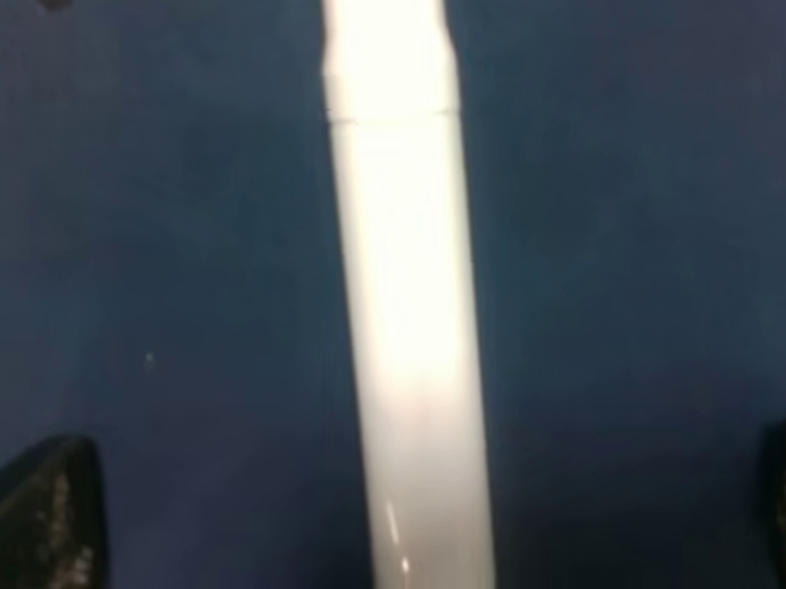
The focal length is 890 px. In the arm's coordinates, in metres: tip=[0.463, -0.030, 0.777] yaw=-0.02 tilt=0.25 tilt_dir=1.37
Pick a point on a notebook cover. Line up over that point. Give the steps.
Notebook cover: at (651, 181)
Where the gripper would land: (423, 461)
Offset right in the image ≈ 0.032 m
Offset up in the image ≈ 0.038 m
Image right, in the arm's axes = (cos(yaw), sin(yaw)) = (cos(-0.02), sin(-0.02)) = (1.000, -0.020)
Image up, in the arm's axes = (-sin(yaw), cos(yaw)) = (0.020, 1.000)
Move = offset right * image right + offset up * image up = 0.032 * (1.000, -0.020) + 0.038 * (0.020, 1.000) = (0.033, 0.037) m
Target = tip + move = (0.463, -0.030) + (0.033, 0.037) = (0.496, 0.007) m
Length of the move = sqrt(0.033^2 + 0.037^2) = 0.050 m
Already lined up (within 0.02 m)? 0.050 >= 0.02, so no
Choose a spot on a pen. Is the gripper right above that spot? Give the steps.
Pen: at (395, 254)
Where the gripper would land: (423, 461)
Offset right in the image ≈ -0.004 m
Offset up in the image ≈ 0.029 m
Image right, in the arm's axes = (cos(yaw), sin(yaw)) = (cos(-0.02), sin(-0.02)) = (1.000, -0.020)
Image up, in the arm's axes = (-sin(yaw), cos(yaw)) = (0.020, 1.000)
Move = offset right * image right + offset up * image up = -0.004 * (1.000, -0.020) + 0.029 * (0.020, 1.000) = (-0.003, 0.029) m
Target = tip + move = (0.463, -0.030) + (-0.003, 0.029) = (0.460, -0.001) m
Length of the move = sqrt((-0.003)^2 + 0.029^2) = 0.029 m
Lined up (within 0.02 m)? 0.029 >= 0.02, so no
